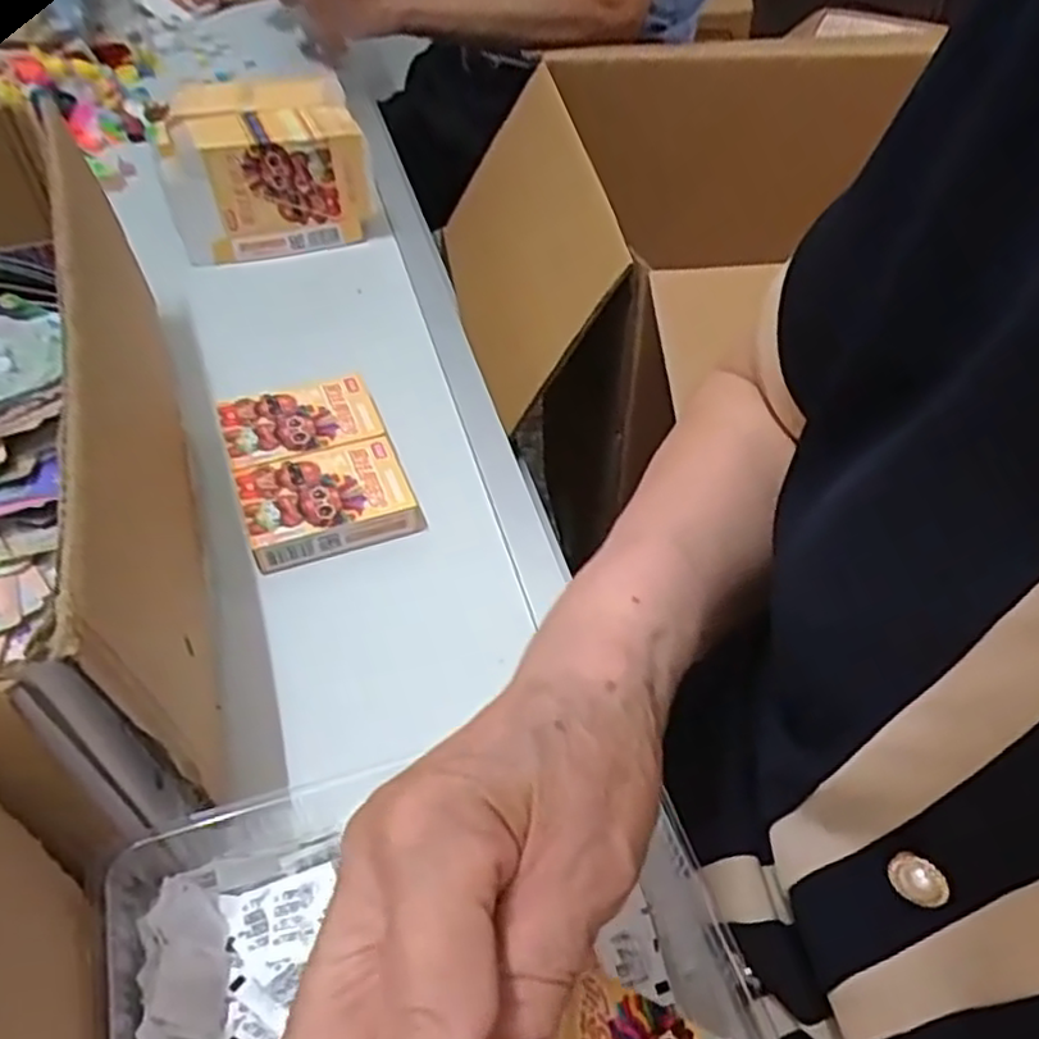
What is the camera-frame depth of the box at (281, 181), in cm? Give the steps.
Edge pixels: (161, 168), (369, 168)
True size across the line of sight ≈ 16.3 cm
Size in the image = 369 - 161 = 208 px
Focal length ≈ 830 px
Distance = focal length · true size / size in the image = 830 · 16.3 / 208 = 65.0 cm
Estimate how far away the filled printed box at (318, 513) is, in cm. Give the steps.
Edge pixels: (243, 524), (407, 478)
True size across the line of sight ≈ 9.7 cm
Size in the image = √((407 - 243)² + (524 - 478)²) = 170 px
Distance = focal length · true size / size in the image = 830 · 9.7 / 170 = 47.4 cm
